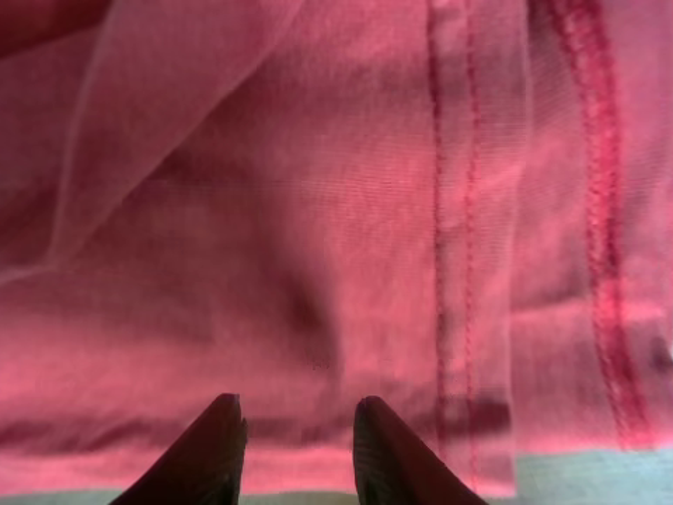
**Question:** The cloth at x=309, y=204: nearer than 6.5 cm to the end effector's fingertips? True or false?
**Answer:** true

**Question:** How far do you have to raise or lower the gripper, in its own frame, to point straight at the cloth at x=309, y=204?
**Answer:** 4.2 cm up

